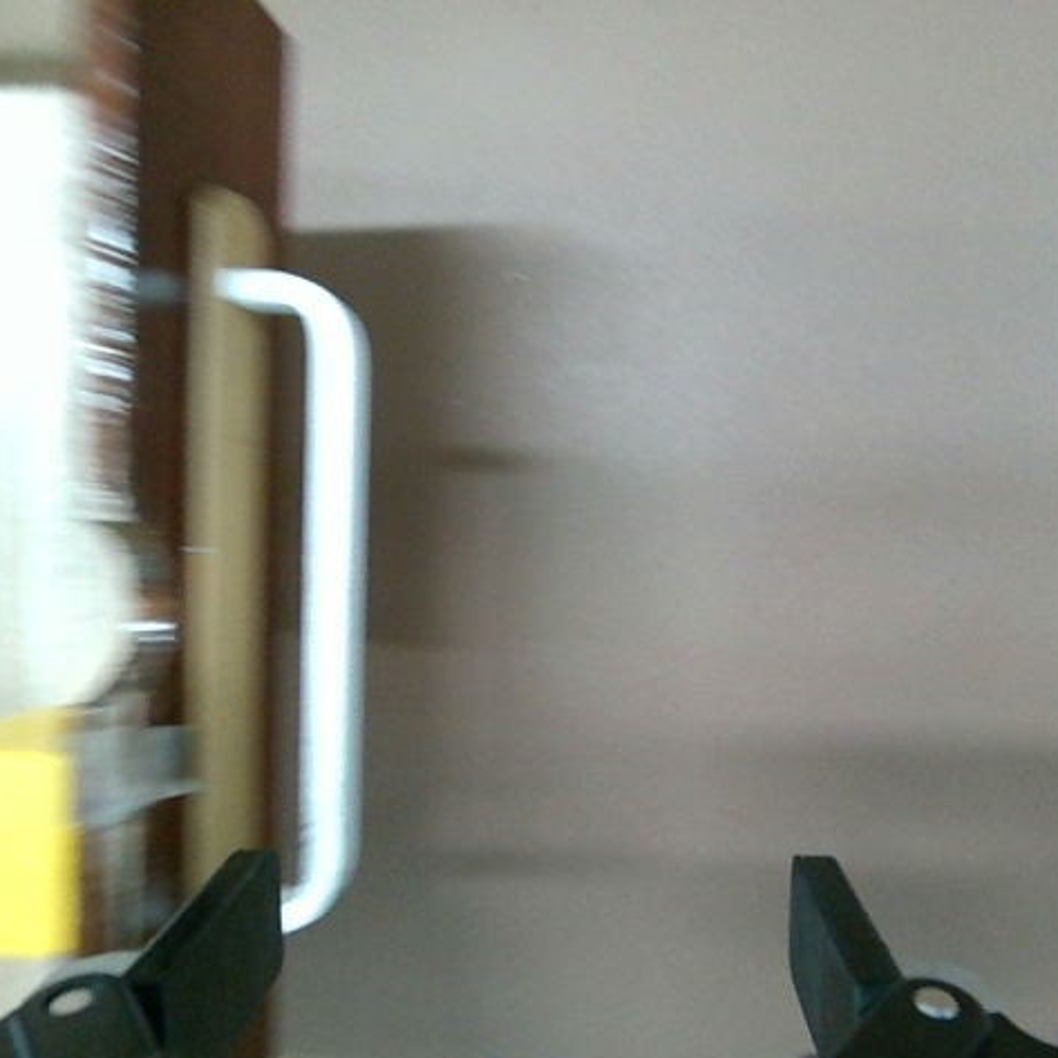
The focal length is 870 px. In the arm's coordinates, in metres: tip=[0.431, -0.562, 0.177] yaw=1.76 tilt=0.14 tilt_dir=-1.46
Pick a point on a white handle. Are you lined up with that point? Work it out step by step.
White handle: pixel (334, 341)
Going straight down, the gripper lands at: (635, 662)
Gap right in the picture ~ -0.058 m
Gap up in the picture ~ 0.110 m
Picture right, in the arm's axes = (cos(yaw), sin(yaw)) = (cos(1.76), sin(1.76)) = (-0.188, 0.982)
Picture up, in the arm's axes = (-sin(yaw), cos(yaw)) = (-0.982, -0.188)
Move = gap right * picture right + gap up * picture up = -0.058 * (-0.188, 0.982) + 0.110 * (-0.982, -0.188) = (-0.097, -0.078) m
New position = tip + move = (0.431, -0.562) + (-0.097, -0.078) = (0.334, -0.640) m
Length of the move = sqrt((-0.097)**2 + (-0.078)**2) = 0.124 m
Lined up (within 0.02 m)? 0.124 >= 0.02, so no
